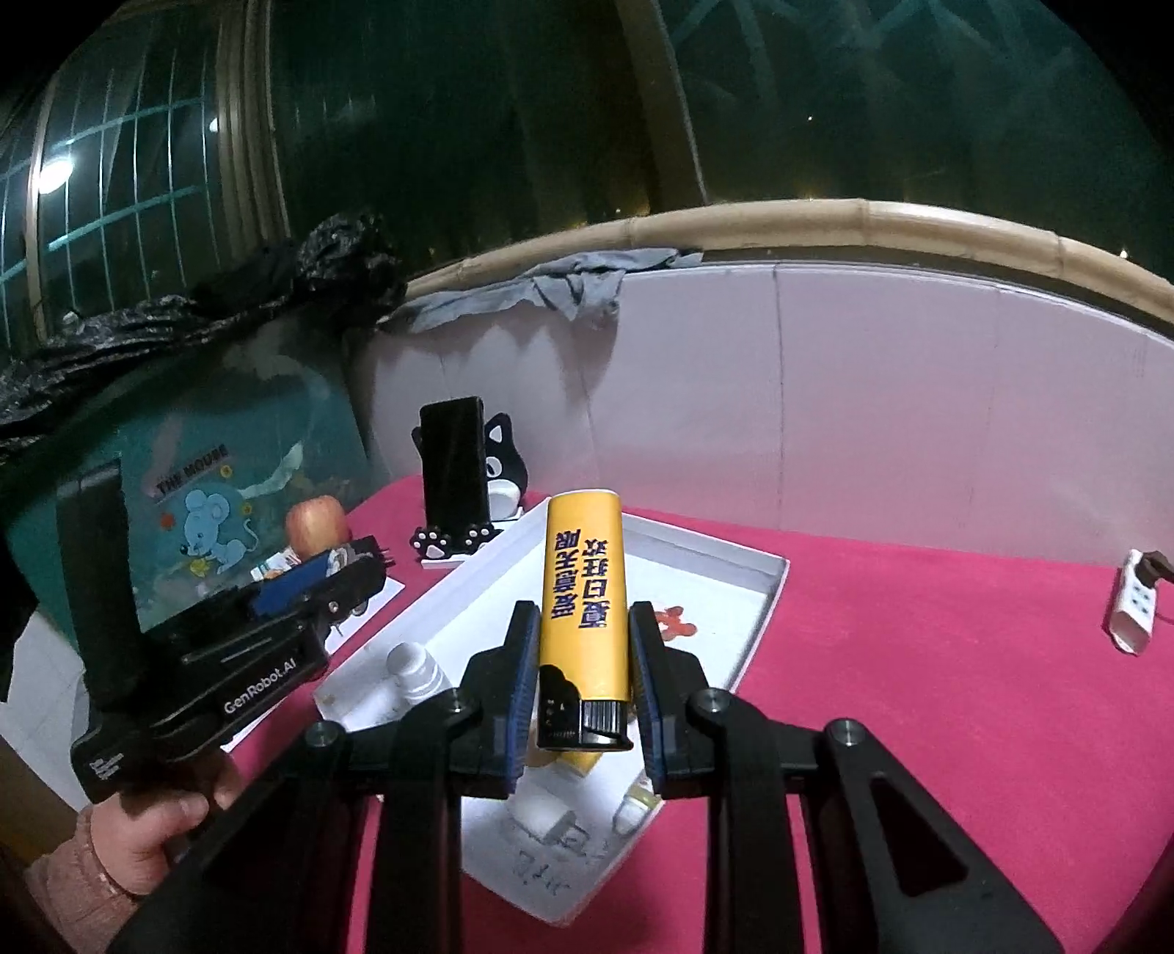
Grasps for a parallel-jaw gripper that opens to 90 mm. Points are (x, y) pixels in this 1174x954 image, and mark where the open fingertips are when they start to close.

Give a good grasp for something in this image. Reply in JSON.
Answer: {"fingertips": [[513, 795], [578, 843]]}

